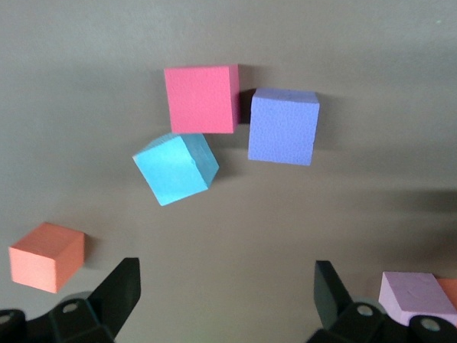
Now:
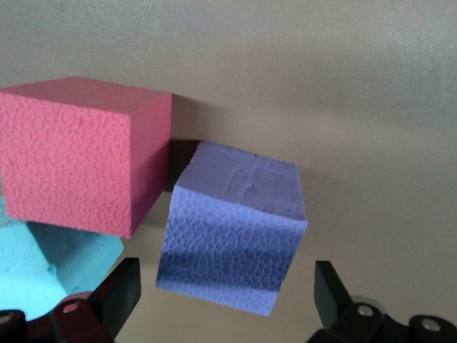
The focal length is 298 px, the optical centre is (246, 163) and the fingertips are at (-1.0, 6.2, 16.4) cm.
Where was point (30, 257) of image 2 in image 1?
[182, 156]
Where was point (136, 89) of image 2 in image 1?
[220, 64]
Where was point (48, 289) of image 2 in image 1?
[192, 174]
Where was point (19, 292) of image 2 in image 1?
[177, 179]
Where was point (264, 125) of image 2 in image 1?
[290, 72]
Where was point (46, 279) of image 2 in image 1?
[190, 167]
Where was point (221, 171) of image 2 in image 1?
[272, 93]
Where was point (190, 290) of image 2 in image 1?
[266, 157]
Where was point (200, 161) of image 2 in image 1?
[261, 91]
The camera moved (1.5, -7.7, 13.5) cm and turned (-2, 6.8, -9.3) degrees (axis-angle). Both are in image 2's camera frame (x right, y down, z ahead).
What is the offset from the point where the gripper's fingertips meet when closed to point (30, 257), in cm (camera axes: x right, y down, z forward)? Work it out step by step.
In image 1: (182, 156)
Lens distortion: small
Corrected for the turn = (182, 156) rotated by (2, -6.8, 9.3) degrees = (147, 132)
Parallax in y = 132 - 257 = -125 px
Pixels from centre = 132 - 163 = -31 px
Depth = (focal length * move down - pixels from centre * move ahead) / parallax = (298 * (-7.7) - (-31) * 13.5) / (-125) = (-2294.6 - (-418.5)) / (-125) = -1876.1 / (-125) = 15.0 cm
Right of the camera = (x - centre x) * depth / focal length = (30 - 246) * 15.0 / 298 = -10.9 cm
Down from the camera = (y - centre y) * depth / focal length = (257 - 163) * 15.0 / 298 = 4.7 cm
Offset = (right, down, depth) - fingertips = (-10.9, 4.7, 15.0) - (-1.0, 6.2, 16.4) = (-9.9, -1.5, -1.4) cm
Is that point where the fingertips would close? no
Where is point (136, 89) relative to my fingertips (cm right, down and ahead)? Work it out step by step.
In image 1: (220, 64)
Lens distortion: small
Corrected for the turn = (220, 64) rotated by (2, -6.8, 9.3) degrees = (201, 45)
Parallax in x = 201 - 136 = 65 px
Pixels from centre = 201 - 246 = -45 px
Depth = (focal length * move right - pixels from centre * move ahead) / parallax = (298 * 1.5 - (-45) * 13.5) / 65 = (447 - (-607.5)) / 65 = 1054.5 / 65 = 16.2 cm
Right of the camera = (x - centre x) * depth / focal length = (136 - 246) * 16.2 / 298 = -6.0 cm
Down from the camera = (y - centre y) * depth / focal length = (89 - 163) * 16.2 / 298 = -4.0 cm
Offset = (right, down, depth) - fingertips = (-6.0, -4.0, 16.2) - (-1.0, 6.2, 16.4) = (-5.0, -10.2, -0.2) cm
Is that point where the fingertips would close? no
